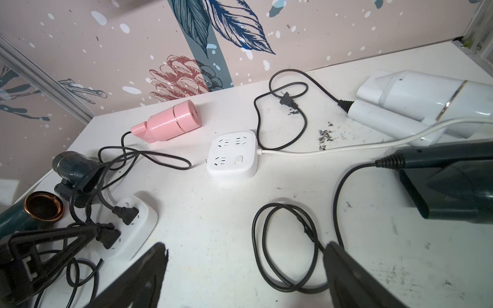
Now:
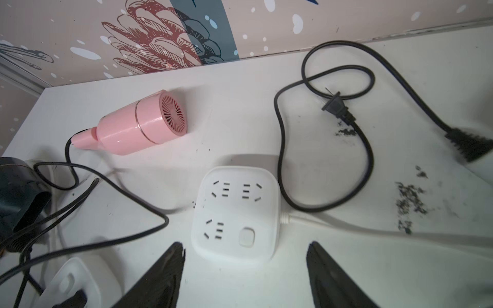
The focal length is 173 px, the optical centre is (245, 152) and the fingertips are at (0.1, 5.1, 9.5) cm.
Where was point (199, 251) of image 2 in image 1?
[211, 172]
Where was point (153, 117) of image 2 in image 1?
[184, 113]
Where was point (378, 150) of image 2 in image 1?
[310, 118]
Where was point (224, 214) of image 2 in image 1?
[225, 152]
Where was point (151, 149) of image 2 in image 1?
[179, 137]
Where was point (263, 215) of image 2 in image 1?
[247, 149]
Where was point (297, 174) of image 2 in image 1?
[267, 136]
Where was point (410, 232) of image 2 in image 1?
[325, 149]
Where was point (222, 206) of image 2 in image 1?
[224, 149]
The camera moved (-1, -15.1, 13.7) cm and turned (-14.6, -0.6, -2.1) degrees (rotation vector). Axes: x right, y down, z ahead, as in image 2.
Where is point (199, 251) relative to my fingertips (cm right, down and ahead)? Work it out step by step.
Match in image 1: (211, 172)
Lens distortion: small
With the camera's turn undone = (211, 172) rotated by (14.6, 0.6, 2.1) degrees = (213, 126)
Disparity in y = 126 - 251 = -125 px
Pixels from centre = 126 - 152 = -26 px
Depth = (focal length * move down - pixels from centre * move ahead) / disparity = (173 * (-15.1) - (-26) * 13.7) / (-125) = (-2612.3 - (-356.2)) / (-125) = -2256.1 / (-125) = 18.0 cm
Right of the camera: about -4.8 cm
Down from the camera: about 9.6 cm
From the fingertips = (right, down, depth) - fingertips = (-4.8, 9.6, 18.0) - (0.1, 5.1, 9.5) = (-4.9, 4.5, 8.5) cm
If I closed now, would that point be between the fingertips? no
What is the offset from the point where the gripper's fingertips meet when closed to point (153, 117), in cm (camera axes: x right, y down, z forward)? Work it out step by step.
Match in image 1: (184, 113)
Lens distortion: small
With the camera's turn undone = (184, 113) rotated by (14.6, 0.6, 2.1) degrees = (183, 60)
Disparity in y = 60 - 117 = -57 px
Pixels from centre = 60 - 152 = -92 px
Depth = (focal length * move down - pixels from centre * move ahead) / disparity = (173 * (-15.1) - (-92) * 13.7) / (-57) = (-2612.3 - (-1260.4)) / (-57) = -1351.9 / (-57) = 23.7 cm
Right of the camera: about -12.6 cm
Down from the camera: about -4.5 cm
From the fingertips = (right, down, depth) - fingertips = (-12.6, -4.5, 23.7) - (0.1, 5.1, 9.5) = (-12.7, -9.6, 14.2) cm
If I closed now, would that point be between the fingertips? no
